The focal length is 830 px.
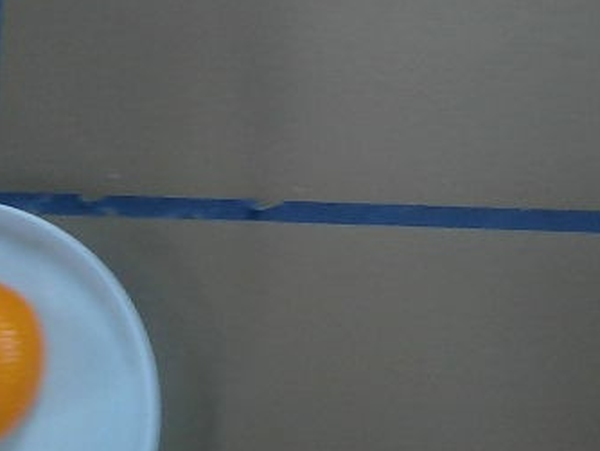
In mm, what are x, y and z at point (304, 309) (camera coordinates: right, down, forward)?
(2, 38, 377)

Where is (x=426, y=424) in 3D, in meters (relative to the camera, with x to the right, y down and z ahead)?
(0.056, 0.088, 0.376)

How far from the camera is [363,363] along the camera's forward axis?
37.6 cm

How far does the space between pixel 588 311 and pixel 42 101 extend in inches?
10.47

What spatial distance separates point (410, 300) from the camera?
37.8 centimetres

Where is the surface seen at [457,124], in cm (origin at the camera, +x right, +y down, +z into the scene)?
(7.2, -4.6, 38.1)

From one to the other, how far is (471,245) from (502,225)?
0.017 metres

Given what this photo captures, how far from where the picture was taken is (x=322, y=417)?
1.231ft

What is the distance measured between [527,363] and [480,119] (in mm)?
112

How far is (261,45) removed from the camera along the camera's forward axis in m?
0.382

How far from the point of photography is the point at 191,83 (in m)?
0.380

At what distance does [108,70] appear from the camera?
380 millimetres

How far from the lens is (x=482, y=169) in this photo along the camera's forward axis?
380 millimetres

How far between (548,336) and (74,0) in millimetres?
266

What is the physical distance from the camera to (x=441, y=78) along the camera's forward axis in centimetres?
38.2

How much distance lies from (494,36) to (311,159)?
4.05 inches

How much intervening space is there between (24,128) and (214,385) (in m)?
0.146

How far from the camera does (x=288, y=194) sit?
37.9 centimetres
